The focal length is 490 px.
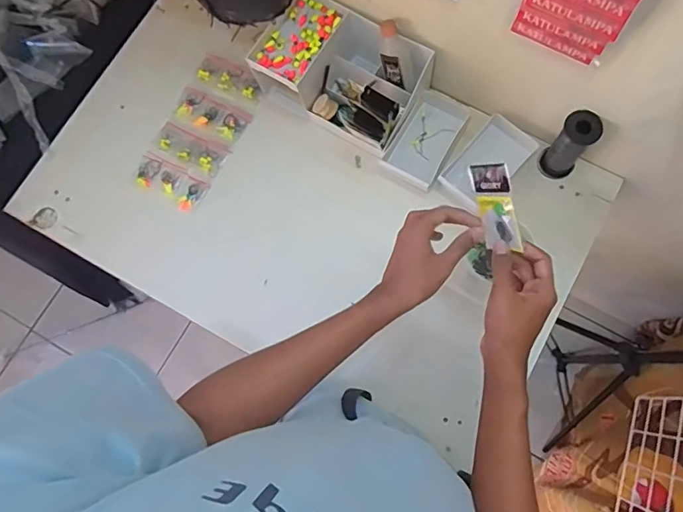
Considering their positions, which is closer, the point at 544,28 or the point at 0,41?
the point at 544,28

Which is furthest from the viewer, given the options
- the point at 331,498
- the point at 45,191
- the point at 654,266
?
the point at 654,266

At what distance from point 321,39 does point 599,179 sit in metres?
0.46

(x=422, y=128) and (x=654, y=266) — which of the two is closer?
(x=422, y=128)

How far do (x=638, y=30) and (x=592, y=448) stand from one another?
92.9cm

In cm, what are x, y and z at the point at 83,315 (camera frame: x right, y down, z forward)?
(-71.0, 16.5, 143.9)

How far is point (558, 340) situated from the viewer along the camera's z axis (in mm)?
1309

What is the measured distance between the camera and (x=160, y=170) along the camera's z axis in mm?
783

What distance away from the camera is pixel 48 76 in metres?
0.82

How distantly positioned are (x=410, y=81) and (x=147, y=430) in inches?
22.47

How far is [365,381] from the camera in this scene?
2.277 ft

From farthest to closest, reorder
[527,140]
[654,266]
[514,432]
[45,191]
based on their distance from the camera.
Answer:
[654,266] > [45,191] > [527,140] > [514,432]

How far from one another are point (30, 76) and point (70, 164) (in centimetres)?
15.1

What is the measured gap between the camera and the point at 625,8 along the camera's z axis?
1.389 feet

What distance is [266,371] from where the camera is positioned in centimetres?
46.0

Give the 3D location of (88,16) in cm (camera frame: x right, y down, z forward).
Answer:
(-40.4, -38.8, 82.6)

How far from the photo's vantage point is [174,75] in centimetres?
80.8

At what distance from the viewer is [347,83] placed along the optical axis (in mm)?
785

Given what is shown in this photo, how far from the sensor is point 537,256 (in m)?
0.50

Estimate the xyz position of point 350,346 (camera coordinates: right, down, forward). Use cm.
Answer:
(1.1, 9.1, 49.3)

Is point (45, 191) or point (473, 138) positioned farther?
point (45, 191)

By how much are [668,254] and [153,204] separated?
0.97m

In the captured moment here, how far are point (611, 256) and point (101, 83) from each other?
1057mm
